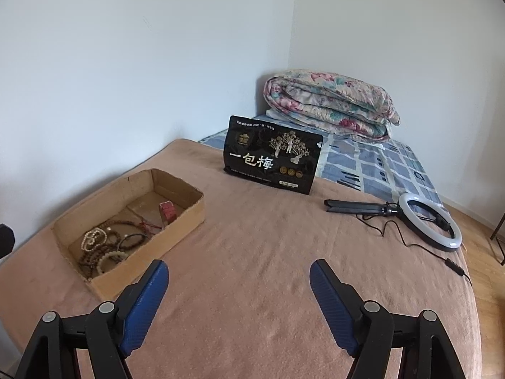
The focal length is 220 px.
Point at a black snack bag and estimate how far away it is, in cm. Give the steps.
Pixel: (266, 153)
Endpoints: (225, 142), (316, 165)
Size in the image = √((316 − 225)² + (165 − 142)²) = 94 px
Real size ≈ 23.2 cm
Depth = focal length × real size / size in the image = 220 × 23.2 / 94 = 54.3 cm
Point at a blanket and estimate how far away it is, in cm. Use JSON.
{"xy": [332, 102], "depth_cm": 98.3}
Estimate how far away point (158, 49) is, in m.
0.49
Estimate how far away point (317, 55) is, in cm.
123.4
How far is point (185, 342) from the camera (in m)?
0.23
